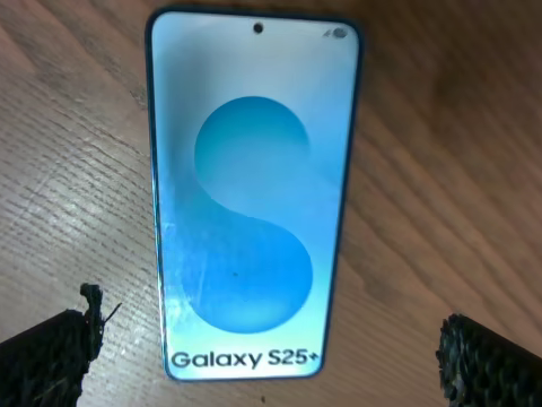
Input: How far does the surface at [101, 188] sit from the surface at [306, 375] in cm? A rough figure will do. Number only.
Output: 13
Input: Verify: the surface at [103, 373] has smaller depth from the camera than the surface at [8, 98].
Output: nope
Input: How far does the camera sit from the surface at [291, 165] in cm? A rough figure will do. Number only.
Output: 14
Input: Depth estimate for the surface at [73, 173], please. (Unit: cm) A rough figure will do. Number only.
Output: 14
